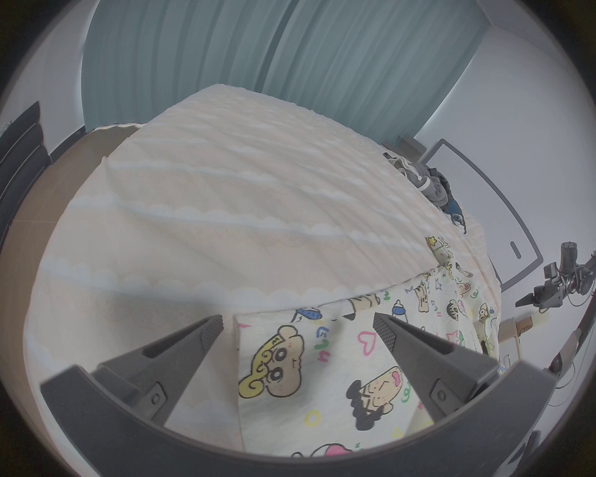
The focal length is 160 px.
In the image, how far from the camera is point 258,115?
0.377 meters

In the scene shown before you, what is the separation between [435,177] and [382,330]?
84.6 centimetres

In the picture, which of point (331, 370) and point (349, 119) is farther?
point (349, 119)

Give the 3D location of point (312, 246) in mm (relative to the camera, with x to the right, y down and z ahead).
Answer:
(15, 8, 161)

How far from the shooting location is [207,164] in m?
0.179

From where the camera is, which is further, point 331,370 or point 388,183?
point 388,183

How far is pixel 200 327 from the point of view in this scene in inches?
2.67

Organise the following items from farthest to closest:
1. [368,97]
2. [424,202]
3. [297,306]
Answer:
[368,97] > [424,202] > [297,306]

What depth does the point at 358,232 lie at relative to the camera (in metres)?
0.206

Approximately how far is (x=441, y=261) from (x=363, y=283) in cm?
26.3

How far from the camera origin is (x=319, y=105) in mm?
1057

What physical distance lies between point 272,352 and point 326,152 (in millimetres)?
397

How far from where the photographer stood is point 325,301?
128 mm

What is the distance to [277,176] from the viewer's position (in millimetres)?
215

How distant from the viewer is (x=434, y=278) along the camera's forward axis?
21.4 cm

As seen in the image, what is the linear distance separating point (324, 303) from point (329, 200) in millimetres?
150

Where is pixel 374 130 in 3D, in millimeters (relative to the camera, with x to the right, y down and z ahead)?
(770, -1065, 1308)

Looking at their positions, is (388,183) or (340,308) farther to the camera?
(388,183)

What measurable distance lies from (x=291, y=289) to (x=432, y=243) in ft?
1.149

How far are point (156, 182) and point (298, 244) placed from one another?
0.556ft

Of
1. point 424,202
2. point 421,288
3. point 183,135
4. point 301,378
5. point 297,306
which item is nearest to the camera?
point 301,378

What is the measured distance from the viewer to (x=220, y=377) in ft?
0.228

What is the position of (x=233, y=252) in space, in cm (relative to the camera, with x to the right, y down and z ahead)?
(-5.2, 1.2, 12.6)
